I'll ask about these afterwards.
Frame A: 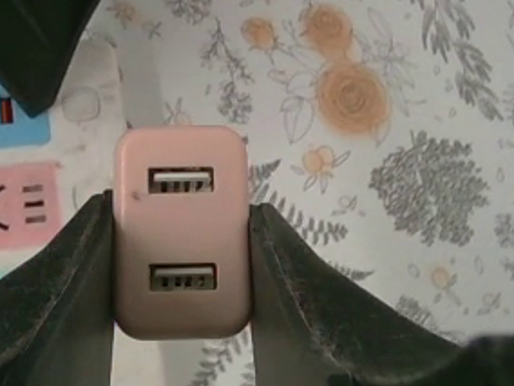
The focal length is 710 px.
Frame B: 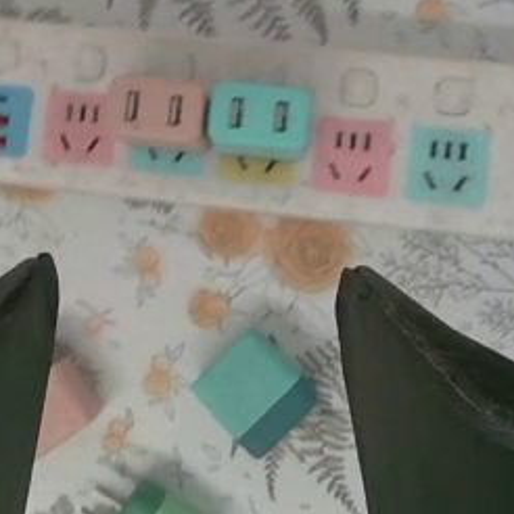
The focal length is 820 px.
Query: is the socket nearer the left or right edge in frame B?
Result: right
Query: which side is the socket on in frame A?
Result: left
